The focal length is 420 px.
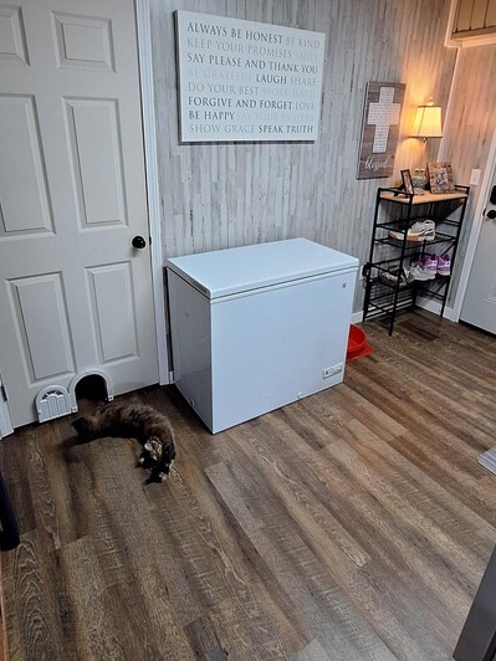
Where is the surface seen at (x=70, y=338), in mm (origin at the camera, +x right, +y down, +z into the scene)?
(-914, 29, 2158)

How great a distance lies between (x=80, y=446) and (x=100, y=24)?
1.93m

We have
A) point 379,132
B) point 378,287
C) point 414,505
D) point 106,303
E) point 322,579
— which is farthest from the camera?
point 378,287

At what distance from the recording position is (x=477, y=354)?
2944 mm

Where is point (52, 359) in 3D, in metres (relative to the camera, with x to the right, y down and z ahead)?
(-1.00, 0.14, 2.15)

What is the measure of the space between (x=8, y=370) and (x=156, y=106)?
147 cm

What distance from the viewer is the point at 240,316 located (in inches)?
76.9

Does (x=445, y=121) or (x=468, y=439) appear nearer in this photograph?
(x=468, y=439)

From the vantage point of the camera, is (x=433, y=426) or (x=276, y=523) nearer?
(x=276, y=523)

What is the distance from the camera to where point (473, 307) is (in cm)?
326

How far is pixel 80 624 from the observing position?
1.40 meters

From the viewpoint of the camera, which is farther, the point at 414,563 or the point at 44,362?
the point at 44,362

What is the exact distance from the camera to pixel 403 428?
2253 mm

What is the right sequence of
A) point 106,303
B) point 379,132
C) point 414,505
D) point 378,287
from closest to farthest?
point 414,505
point 106,303
point 379,132
point 378,287

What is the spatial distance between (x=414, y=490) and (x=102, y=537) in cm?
132

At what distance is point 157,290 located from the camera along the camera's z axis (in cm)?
228

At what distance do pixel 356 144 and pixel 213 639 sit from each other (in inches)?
107

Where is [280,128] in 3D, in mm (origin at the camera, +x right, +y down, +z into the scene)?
(190, -1182, 2320)

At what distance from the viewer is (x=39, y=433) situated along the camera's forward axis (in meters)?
2.18

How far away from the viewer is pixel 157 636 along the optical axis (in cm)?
138

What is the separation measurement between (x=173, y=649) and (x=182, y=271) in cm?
146

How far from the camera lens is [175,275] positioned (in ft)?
7.07

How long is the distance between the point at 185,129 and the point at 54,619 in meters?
2.06
